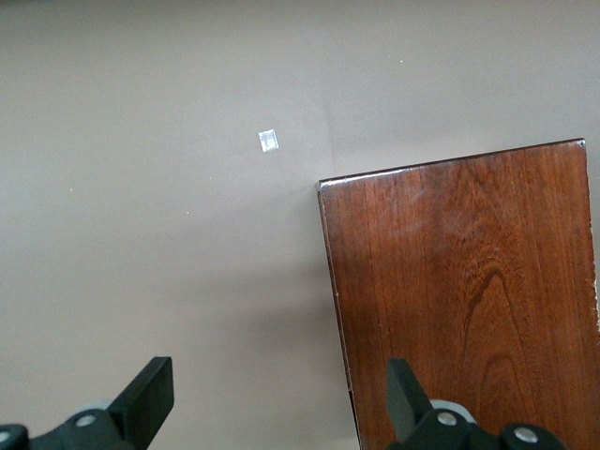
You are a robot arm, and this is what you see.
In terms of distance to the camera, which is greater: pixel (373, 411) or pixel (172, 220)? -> pixel (172, 220)
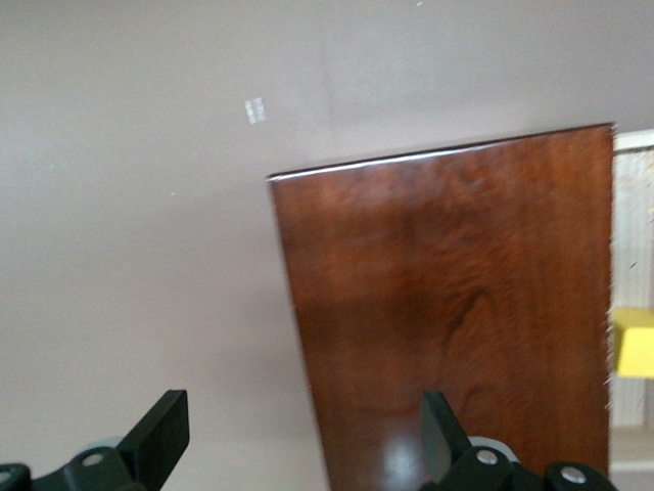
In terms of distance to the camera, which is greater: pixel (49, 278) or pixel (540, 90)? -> pixel (49, 278)
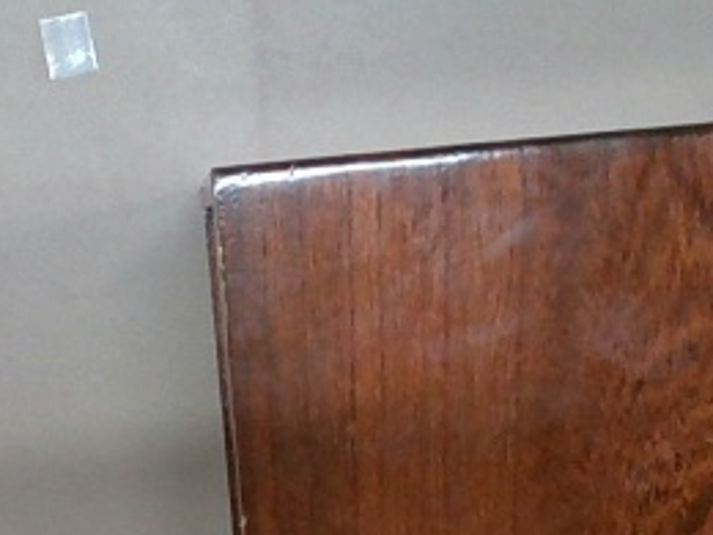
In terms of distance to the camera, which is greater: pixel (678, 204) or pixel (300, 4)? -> pixel (300, 4)
